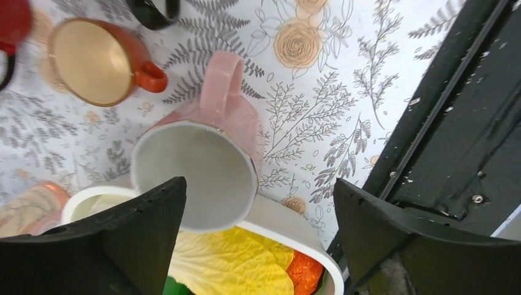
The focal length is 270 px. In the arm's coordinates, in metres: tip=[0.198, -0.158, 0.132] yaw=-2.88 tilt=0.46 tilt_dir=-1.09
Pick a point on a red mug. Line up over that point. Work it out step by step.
Red mug: at (13, 32)
Where the gripper would land: (259, 175)
Error right in the picture ≈ -0.226 m
Error up in the picture ≈ 0.077 m
Picture right, in the arm's axes = (cos(yaw), sin(yaw)) = (cos(-2.88), sin(-2.88)) = (-0.966, -0.259)
Picture up, in the arm's axes = (-sin(yaw), cos(yaw)) = (0.259, -0.966)
Move = error right · picture right + error up · picture up = -0.226 · (-0.966, -0.259) + 0.077 · (0.259, -0.966) = (0.238, -0.016) m
Target = tip + move = (0.198, -0.158) + (0.238, -0.016) = (0.436, -0.174) m
Distance to move = √(0.238² + (-0.016)²) = 0.239 m
Lined up already (within 0.02 m)? 0.239 ≥ 0.02, so no
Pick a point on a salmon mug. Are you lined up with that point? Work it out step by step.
Salmon mug: at (102, 64)
Where the gripper would land: (259, 175)
Error right in the picture ≈ -0.126 m
Error up in the picture ≈ 0.056 m
Picture right, in the arm's axes = (cos(yaw), sin(yaw)) = (cos(-2.88), sin(-2.88)) = (-0.966, -0.259)
Picture up, in the arm's axes = (-sin(yaw), cos(yaw)) = (0.259, -0.966)
Move = error right · picture right + error up · picture up = -0.126 · (-0.966, -0.259) + 0.056 · (0.259, -0.966) = (0.136, -0.021) m
Target = tip + move = (0.198, -0.158) + (0.136, -0.021) = (0.334, -0.179) m
Distance to move = √(0.136² + (-0.021)²) = 0.138 m
Lined up (within 0.02 m)? 0.138 ≥ 0.02, so no
